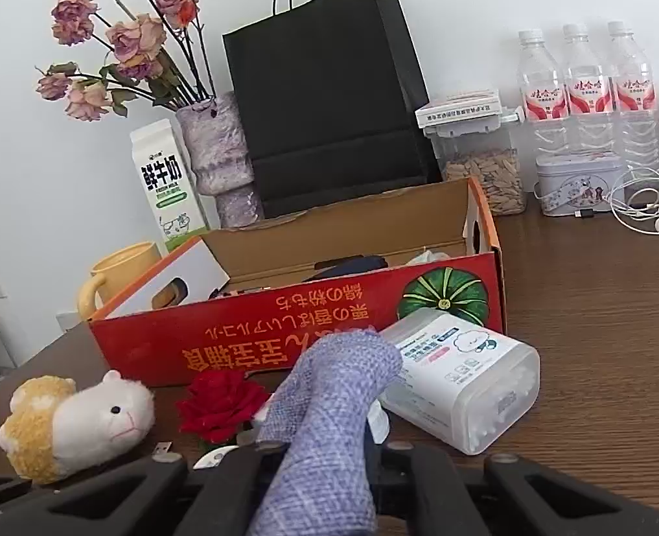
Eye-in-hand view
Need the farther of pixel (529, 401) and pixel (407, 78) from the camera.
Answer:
pixel (407, 78)
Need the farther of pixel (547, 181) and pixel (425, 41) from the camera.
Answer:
pixel (425, 41)
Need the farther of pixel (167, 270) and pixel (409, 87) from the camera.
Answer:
pixel (409, 87)
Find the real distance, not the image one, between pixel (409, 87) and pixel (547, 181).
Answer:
about 8.3 in
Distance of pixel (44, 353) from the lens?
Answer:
about 22.1 in
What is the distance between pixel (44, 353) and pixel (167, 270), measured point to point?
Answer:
about 9.8 in
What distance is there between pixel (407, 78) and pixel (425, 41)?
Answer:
about 3.9 in
